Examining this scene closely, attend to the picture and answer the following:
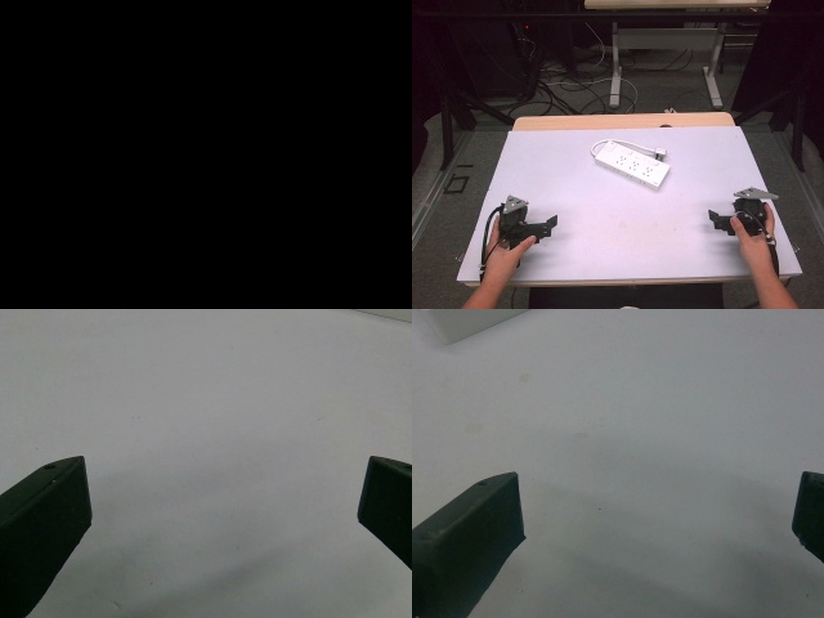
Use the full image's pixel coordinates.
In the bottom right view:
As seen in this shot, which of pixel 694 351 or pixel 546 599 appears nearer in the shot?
pixel 546 599

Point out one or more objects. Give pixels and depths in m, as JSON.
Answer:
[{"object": "power strip", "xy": [468, 324], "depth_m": 0.190}]

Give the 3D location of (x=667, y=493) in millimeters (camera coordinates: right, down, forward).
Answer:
(23, 14, 127)

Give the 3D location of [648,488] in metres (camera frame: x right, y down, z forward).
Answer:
(0.014, 0.012, 0.130)

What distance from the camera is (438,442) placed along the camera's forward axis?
0.150 metres

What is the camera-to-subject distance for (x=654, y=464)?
0.446 feet

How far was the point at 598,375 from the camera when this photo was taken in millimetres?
170

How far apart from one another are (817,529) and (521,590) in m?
0.105

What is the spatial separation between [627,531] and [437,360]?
16.9 cm

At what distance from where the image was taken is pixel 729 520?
4.69 inches

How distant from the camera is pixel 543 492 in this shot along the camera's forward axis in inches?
5.19

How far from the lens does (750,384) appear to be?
160mm

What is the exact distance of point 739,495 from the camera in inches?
4.92

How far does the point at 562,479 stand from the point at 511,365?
9.2 cm

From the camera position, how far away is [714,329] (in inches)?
7.37

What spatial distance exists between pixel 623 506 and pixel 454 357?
15.3 centimetres

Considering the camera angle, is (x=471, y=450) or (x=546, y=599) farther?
(x=471, y=450)

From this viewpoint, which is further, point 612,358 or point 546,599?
point 612,358
